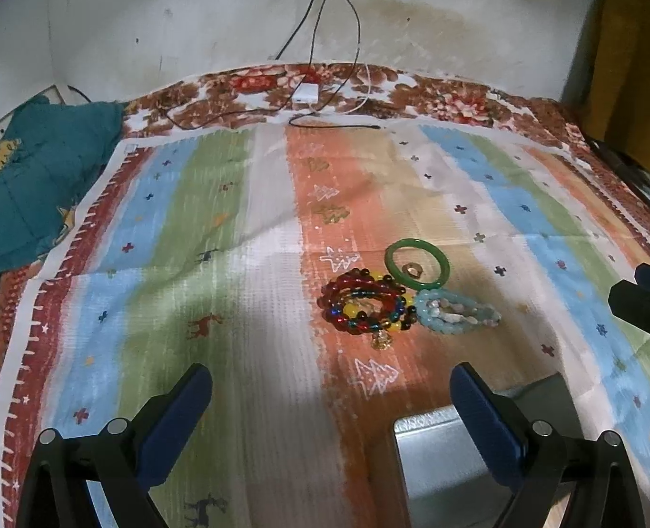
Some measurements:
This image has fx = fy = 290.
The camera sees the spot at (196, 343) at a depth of twenty-four centimetres.
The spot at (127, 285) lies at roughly twenty-seven centimetres from the camera.
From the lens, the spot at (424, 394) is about twenty-one centimetres away.
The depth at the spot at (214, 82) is seventy-three centimetres.
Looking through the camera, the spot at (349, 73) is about seventy-six centimetres away.
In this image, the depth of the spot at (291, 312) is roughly twenty-six centimetres.
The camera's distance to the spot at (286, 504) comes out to fifteen centimetres.
